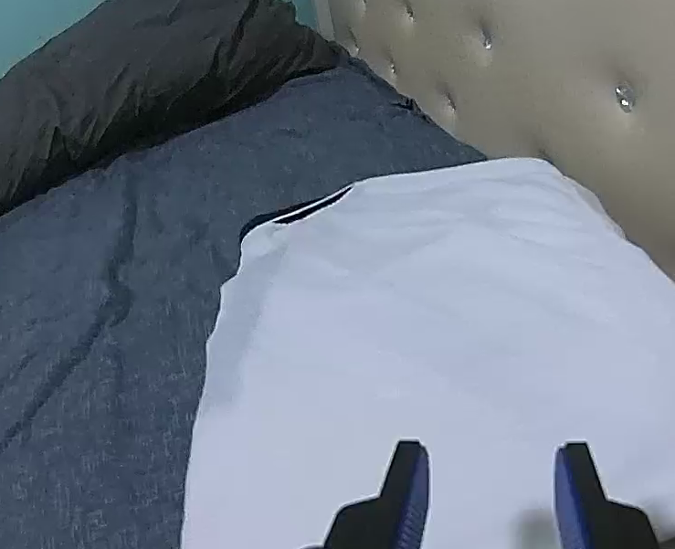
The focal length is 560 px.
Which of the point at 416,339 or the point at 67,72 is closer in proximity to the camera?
the point at 416,339

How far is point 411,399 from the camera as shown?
0.213 metres

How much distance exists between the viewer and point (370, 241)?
32.7 cm

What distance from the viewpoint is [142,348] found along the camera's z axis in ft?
1.703

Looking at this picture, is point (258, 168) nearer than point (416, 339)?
No

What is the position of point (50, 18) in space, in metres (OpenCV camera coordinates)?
(-0.662, -0.548, 1.027)

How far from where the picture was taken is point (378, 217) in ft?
1.174

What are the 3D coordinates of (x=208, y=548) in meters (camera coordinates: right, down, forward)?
(-0.057, 0.105, 0.202)

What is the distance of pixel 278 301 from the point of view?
1.021ft

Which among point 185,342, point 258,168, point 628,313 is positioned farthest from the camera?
point 258,168

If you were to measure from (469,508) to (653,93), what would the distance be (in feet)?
0.905

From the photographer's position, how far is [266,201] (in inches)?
26.38

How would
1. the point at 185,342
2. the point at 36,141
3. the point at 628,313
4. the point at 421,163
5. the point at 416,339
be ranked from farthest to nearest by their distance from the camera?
the point at 36,141
the point at 421,163
the point at 185,342
the point at 416,339
the point at 628,313

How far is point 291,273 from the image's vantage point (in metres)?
0.331

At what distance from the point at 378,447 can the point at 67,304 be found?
54.7 cm

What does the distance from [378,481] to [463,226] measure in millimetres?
156

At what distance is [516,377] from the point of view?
7.91 inches

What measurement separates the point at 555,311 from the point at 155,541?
0.299m

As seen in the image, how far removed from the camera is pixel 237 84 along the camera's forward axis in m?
0.904

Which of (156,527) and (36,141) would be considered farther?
(36,141)

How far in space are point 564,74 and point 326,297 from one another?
25.5cm

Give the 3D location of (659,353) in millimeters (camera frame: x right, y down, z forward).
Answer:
(118, 29, 183)

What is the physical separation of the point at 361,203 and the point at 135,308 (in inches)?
12.17
